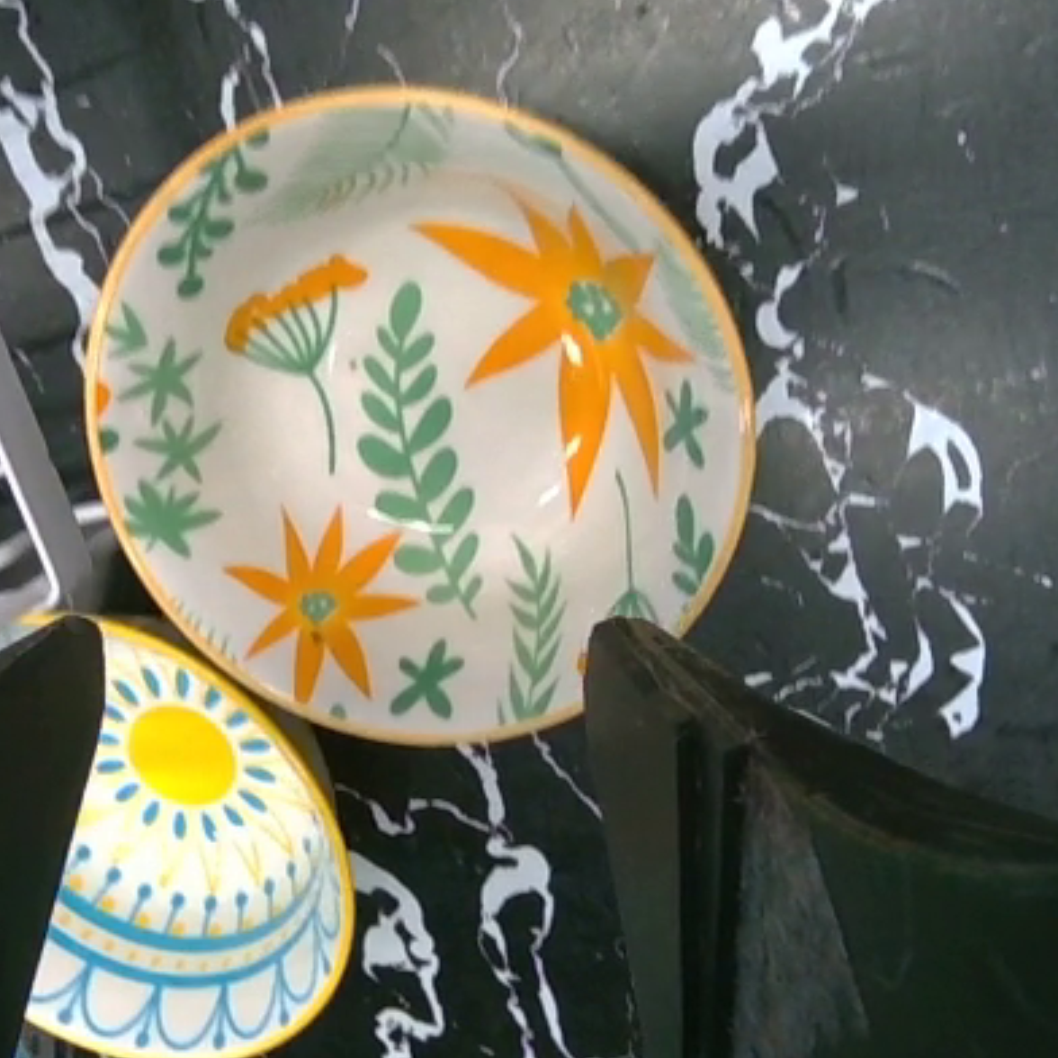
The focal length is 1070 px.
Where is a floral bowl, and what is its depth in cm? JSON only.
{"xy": [419, 392], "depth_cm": 23.3}
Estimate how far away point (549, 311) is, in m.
0.219
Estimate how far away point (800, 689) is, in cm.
24.6
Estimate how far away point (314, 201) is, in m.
0.201
